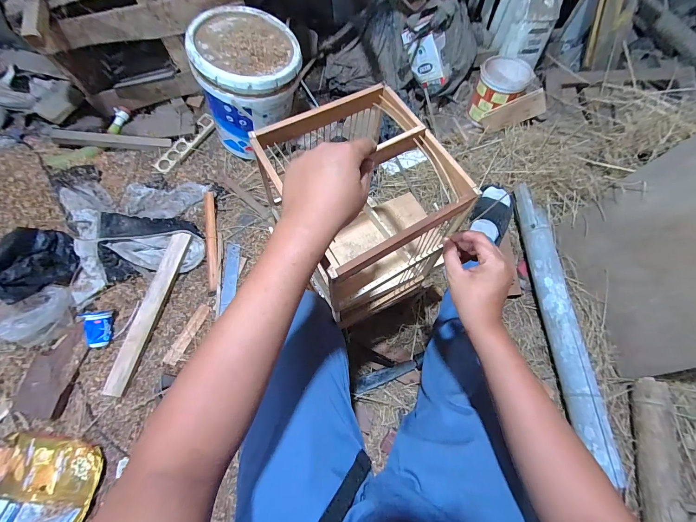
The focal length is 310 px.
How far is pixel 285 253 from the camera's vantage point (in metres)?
0.280

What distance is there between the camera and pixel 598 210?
34.93 inches

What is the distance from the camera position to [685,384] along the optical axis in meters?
0.862

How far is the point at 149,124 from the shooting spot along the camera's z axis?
44.34 inches

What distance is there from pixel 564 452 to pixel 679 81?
1.512m

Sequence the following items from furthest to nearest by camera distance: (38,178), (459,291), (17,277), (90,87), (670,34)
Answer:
(670,34)
(90,87)
(38,178)
(17,277)
(459,291)

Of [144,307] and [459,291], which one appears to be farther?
[144,307]

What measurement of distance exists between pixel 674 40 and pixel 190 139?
2001 millimetres

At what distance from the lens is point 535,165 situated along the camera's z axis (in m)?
1.005

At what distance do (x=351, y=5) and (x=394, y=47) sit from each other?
428 mm

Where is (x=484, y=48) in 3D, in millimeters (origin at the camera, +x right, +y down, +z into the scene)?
(587, -914, 1321)

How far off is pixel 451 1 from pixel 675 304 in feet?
3.921

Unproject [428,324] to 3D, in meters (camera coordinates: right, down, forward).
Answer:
(0.228, 0.181, 0.873)

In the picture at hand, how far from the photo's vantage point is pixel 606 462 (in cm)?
71.8

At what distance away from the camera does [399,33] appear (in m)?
1.159

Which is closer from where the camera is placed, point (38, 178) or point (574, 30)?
point (38, 178)

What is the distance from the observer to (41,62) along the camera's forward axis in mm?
1145

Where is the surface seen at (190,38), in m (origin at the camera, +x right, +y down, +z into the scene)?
(-0.424, -0.600, 0.826)

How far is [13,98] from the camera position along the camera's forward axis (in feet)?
3.631

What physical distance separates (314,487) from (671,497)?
88.5cm

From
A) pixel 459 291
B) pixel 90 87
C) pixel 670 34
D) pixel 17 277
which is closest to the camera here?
pixel 459 291

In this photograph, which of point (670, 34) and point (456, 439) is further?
point (670, 34)

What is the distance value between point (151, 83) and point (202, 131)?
227 mm
